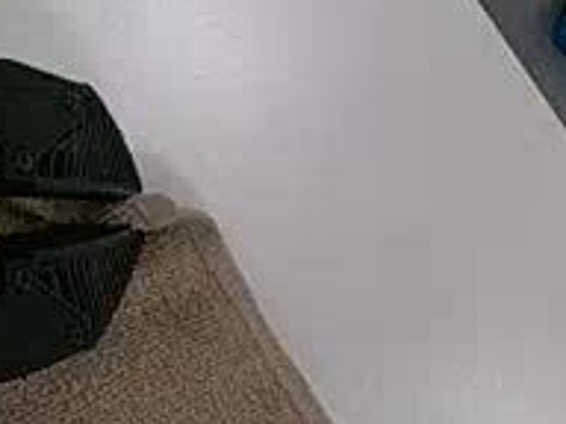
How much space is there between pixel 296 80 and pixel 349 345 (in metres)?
0.104

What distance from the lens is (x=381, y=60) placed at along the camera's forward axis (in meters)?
0.275

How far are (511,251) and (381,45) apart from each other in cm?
10.8

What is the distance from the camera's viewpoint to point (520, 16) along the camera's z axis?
1623 millimetres

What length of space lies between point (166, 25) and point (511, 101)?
17.0 cm

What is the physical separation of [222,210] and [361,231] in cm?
5.6

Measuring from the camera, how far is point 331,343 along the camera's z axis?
0.748 ft

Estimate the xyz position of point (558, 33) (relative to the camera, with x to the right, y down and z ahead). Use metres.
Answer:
(0.748, -0.485, 1.667)

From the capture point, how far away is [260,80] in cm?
24.5

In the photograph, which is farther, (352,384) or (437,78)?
(437,78)

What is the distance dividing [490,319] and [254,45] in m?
0.148

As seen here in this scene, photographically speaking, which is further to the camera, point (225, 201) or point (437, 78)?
point (437, 78)

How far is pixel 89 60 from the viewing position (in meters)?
0.218

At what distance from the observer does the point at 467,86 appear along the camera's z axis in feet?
0.964

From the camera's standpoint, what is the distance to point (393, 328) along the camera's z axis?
24.1cm

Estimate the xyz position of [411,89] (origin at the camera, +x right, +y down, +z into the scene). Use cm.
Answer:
(5.7, -5.4, 27.8)

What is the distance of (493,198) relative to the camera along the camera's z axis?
28.2 cm

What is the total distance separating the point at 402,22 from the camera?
287 millimetres

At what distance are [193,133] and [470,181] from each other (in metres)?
0.126

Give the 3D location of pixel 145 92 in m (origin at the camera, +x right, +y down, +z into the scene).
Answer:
(-0.046, -0.041, 0.224)
